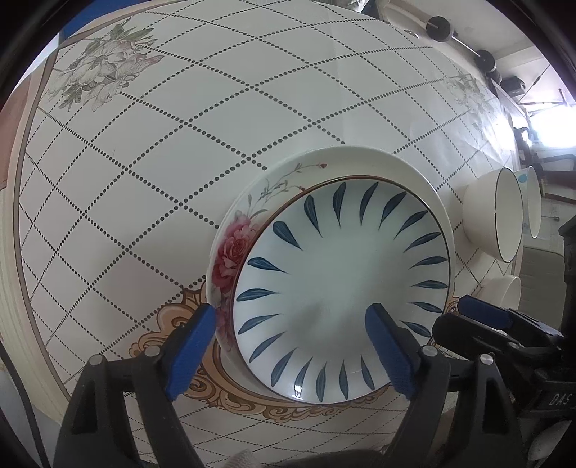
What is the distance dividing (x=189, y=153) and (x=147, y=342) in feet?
0.556

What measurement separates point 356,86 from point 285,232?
0.160 metres

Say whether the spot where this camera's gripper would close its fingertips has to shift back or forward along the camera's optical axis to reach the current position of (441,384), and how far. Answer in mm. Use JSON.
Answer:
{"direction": "back", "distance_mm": 79}

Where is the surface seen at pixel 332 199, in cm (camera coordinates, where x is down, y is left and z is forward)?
(-2.9, -2.7, 13.8)

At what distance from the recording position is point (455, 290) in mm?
220

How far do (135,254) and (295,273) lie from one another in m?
0.130

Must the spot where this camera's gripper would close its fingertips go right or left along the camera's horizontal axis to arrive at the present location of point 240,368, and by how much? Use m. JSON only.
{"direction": "left", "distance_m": 0.033}

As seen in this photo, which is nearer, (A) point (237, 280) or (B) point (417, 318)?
(A) point (237, 280)

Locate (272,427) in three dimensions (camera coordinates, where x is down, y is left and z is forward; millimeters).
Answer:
(216, 20, 195)

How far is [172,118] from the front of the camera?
0.459 feet

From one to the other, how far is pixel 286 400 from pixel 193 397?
9.7cm

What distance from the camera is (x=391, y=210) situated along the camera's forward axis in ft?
0.494

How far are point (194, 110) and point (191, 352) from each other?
0.561 feet

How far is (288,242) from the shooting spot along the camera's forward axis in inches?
5.59

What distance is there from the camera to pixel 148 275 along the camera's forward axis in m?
0.153

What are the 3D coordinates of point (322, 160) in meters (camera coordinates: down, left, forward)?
(-0.051, -0.020, 0.125)

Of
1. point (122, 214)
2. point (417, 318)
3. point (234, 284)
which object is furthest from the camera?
point (417, 318)

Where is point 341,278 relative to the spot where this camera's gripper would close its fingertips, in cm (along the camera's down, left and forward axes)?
(-1.0, -3.9, 3.0)

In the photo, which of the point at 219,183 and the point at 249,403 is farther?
the point at 249,403

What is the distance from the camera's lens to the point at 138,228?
14.7 centimetres

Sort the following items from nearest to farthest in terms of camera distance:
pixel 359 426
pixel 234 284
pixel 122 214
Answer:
pixel 234 284
pixel 122 214
pixel 359 426

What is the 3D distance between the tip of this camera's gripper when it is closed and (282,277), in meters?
0.022

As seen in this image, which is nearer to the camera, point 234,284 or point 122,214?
point 234,284

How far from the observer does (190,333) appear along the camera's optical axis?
8.7 centimetres

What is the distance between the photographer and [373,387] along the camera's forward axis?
15.6 cm

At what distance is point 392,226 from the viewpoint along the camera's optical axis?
0.516 feet

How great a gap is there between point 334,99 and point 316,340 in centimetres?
20.5
